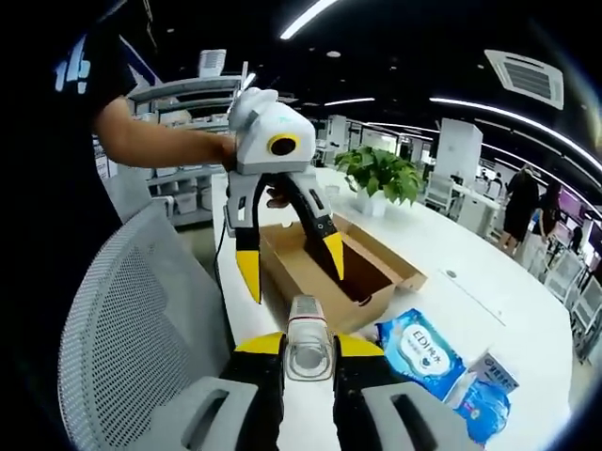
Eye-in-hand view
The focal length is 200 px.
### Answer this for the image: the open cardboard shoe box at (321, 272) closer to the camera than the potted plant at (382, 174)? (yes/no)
yes

